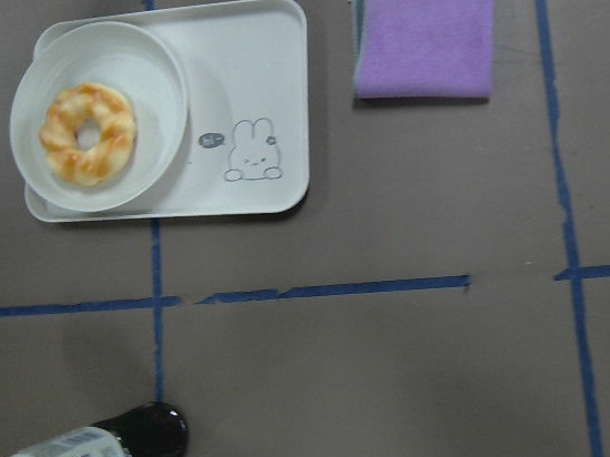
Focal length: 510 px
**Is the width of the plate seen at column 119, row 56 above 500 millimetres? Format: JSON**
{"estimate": false}

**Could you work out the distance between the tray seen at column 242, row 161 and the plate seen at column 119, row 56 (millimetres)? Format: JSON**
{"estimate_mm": 182}

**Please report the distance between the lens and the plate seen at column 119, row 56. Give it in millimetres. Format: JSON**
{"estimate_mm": 543}

